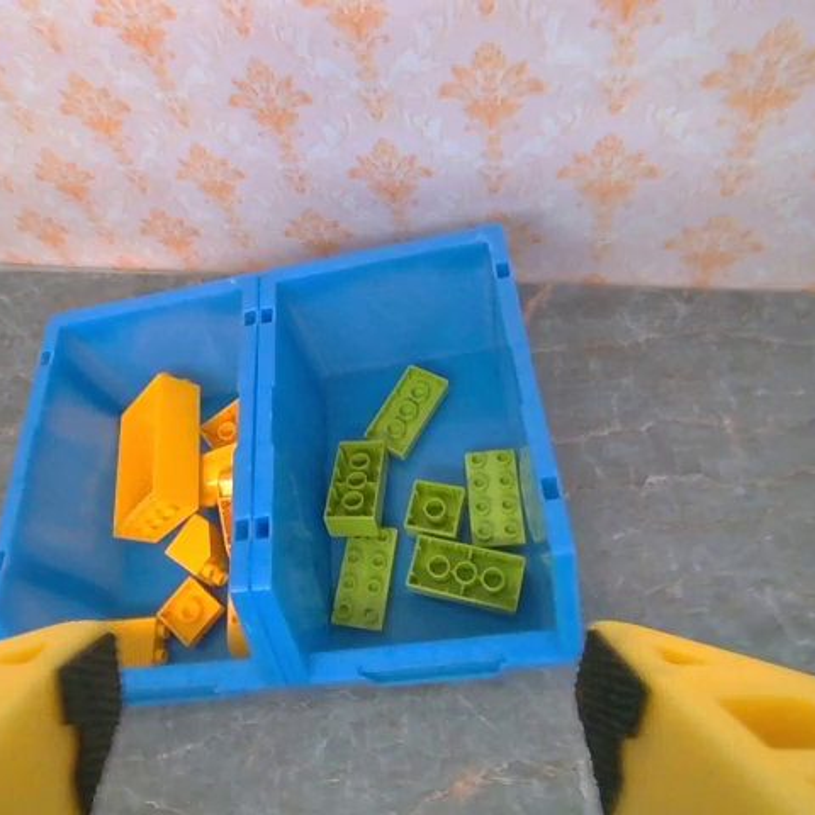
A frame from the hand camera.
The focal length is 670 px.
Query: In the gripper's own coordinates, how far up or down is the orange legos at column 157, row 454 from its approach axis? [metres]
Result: down: 0.14
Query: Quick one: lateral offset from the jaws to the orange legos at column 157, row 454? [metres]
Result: left: 0.12
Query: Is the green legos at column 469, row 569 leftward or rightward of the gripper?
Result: right
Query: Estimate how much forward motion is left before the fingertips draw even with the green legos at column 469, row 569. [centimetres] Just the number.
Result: 24
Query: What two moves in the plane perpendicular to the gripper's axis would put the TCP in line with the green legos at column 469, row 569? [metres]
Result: right: 0.07, down: 0.19
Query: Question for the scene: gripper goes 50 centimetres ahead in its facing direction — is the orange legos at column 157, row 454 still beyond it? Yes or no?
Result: No.
